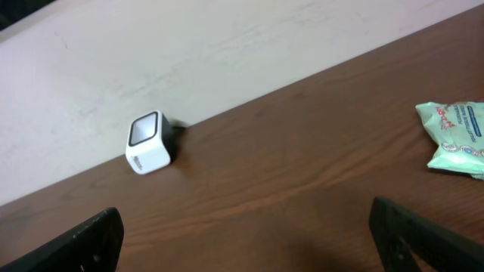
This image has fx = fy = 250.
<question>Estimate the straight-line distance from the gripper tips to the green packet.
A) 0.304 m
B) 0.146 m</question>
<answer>A</answer>
